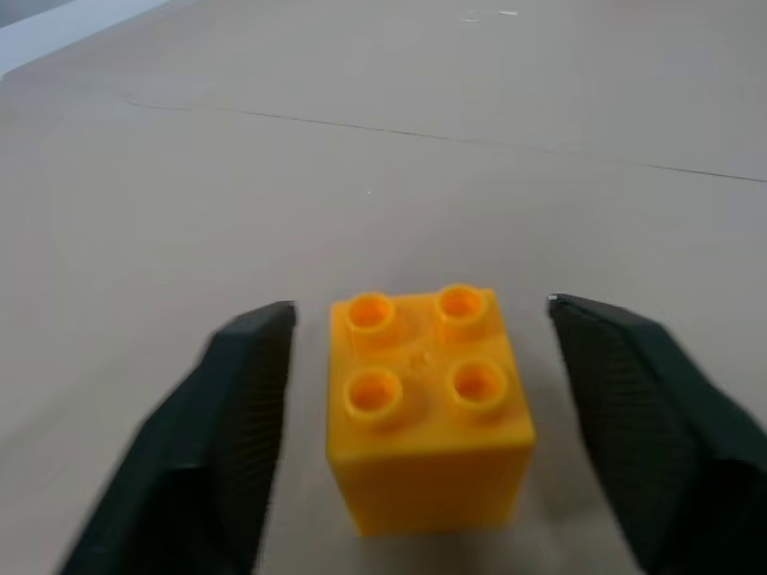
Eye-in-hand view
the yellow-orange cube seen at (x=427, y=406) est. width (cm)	3
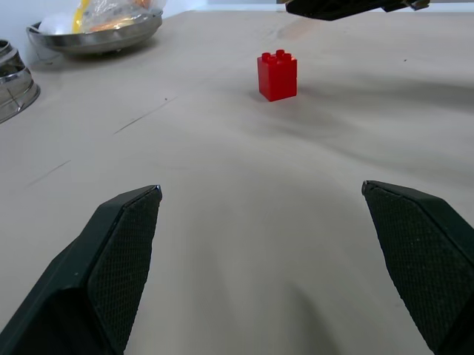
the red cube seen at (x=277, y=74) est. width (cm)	4
